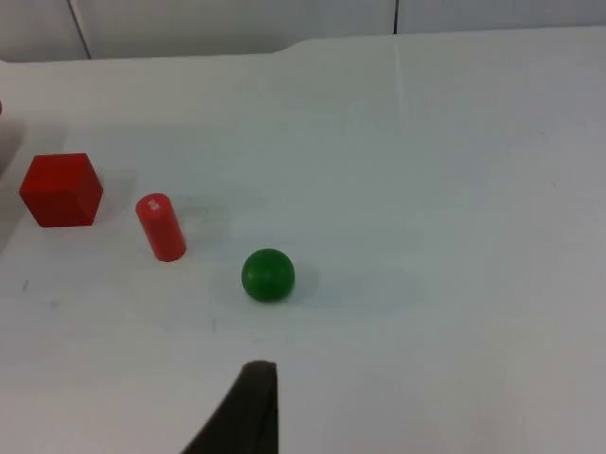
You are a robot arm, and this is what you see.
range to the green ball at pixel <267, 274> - 456 millimeters
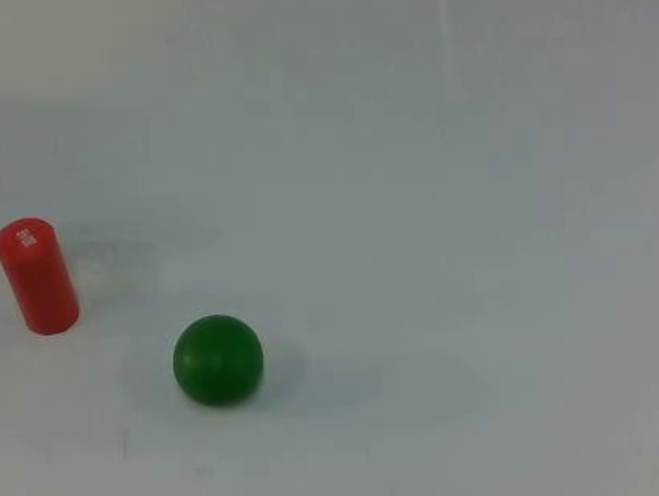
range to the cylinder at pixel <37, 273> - 469 millimeters
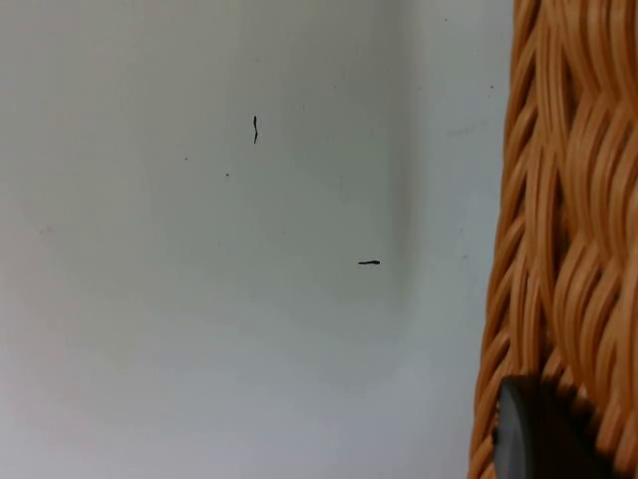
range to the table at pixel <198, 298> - 315 millimeters
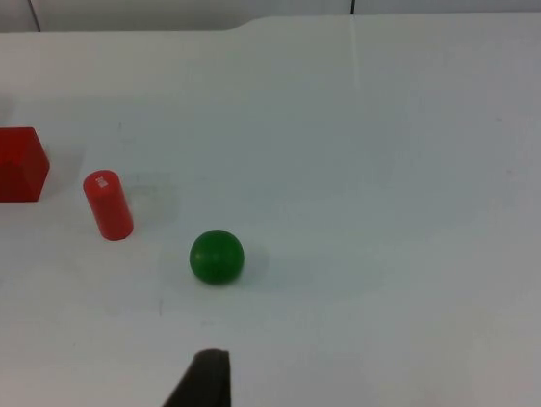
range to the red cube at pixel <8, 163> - 503 millimeters
